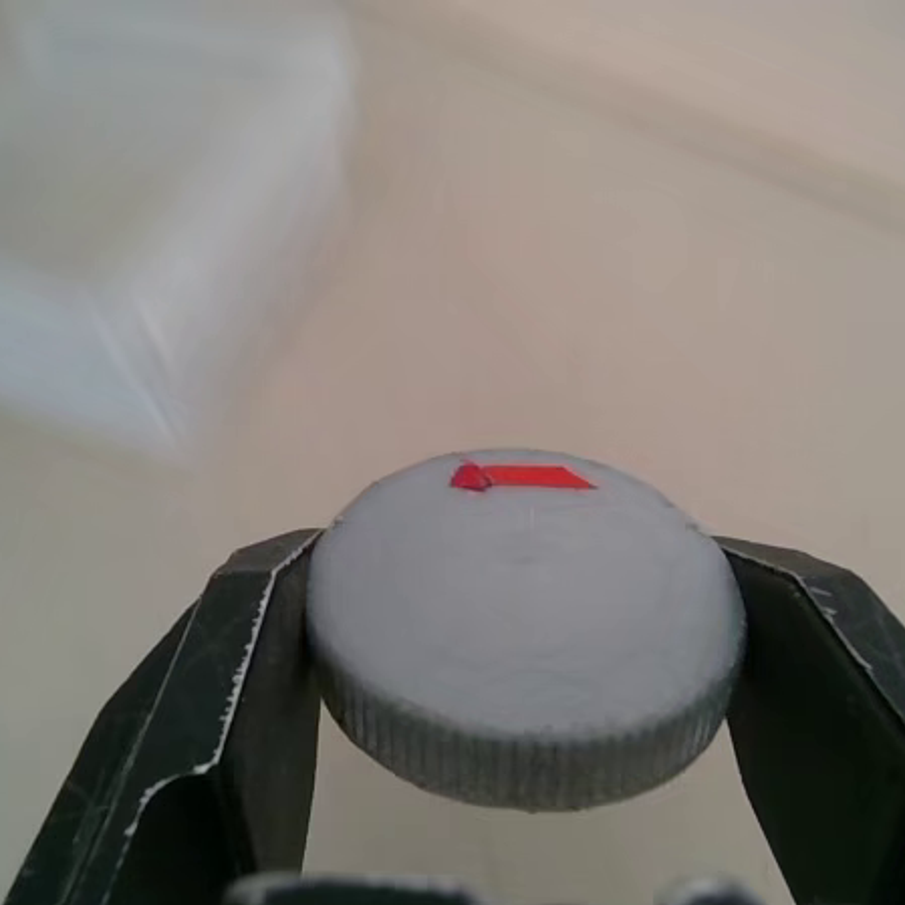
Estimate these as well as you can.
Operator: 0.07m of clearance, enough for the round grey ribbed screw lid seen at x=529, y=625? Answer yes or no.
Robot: Yes
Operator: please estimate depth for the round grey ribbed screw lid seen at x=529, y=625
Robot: 78mm
